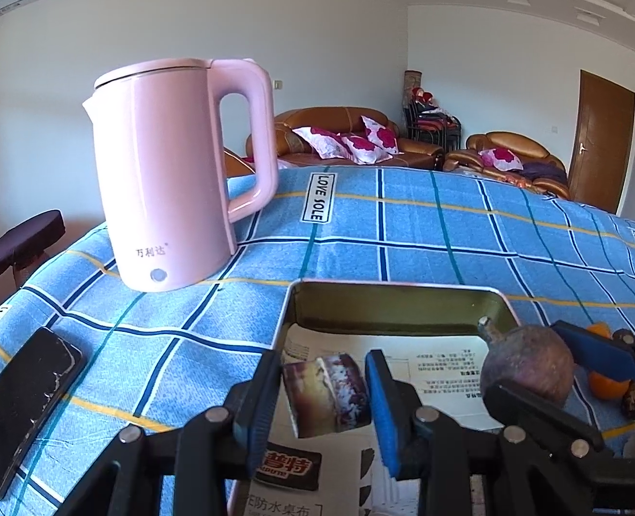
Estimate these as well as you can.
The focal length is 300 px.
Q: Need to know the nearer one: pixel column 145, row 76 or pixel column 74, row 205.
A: Pixel column 145, row 76
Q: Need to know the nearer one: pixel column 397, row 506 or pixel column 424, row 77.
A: Pixel column 397, row 506
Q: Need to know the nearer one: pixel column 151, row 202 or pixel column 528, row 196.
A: Pixel column 151, row 202
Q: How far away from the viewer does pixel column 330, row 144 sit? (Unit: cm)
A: 215.5 centimetres
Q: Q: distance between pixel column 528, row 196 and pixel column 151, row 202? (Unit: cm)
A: 49.4 centimetres
